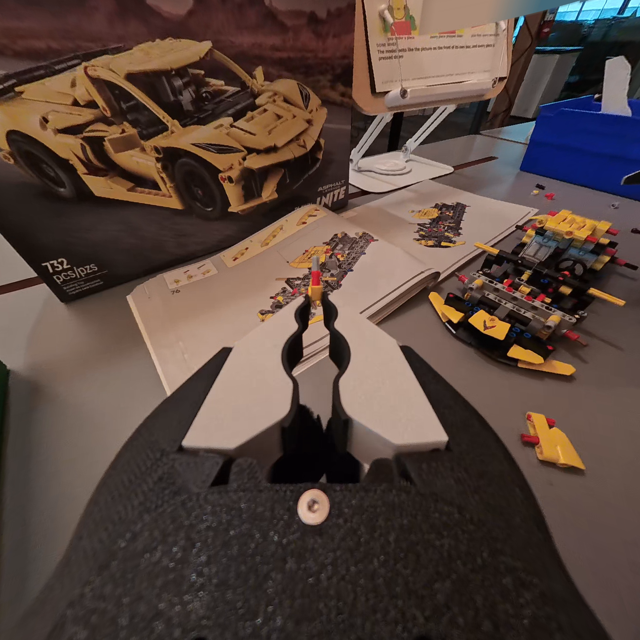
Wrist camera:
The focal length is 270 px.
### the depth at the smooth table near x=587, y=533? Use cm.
Around 14.3cm.

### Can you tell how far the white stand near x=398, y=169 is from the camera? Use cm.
Around 52.6cm.

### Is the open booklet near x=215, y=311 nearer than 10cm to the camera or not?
No.

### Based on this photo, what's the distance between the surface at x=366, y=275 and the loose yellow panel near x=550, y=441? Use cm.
Around 19.3cm.

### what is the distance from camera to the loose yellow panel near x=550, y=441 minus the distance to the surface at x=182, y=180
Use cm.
Around -10.6cm.

